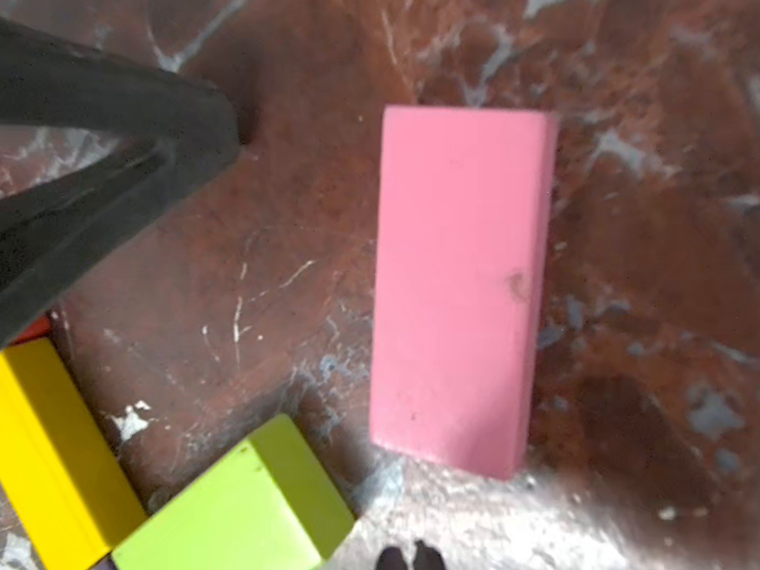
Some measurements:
dist the lime green block near [259, 522] to the pink block near [465, 163] (millimeters) = 87
the pink block near [465, 163] - width (millimeters) = 30
closest to lens, the yellow block near [59, 472] or the lime green block near [259, 522] = lime green block
the pink block near [465, 163] len (millimeters) = 60
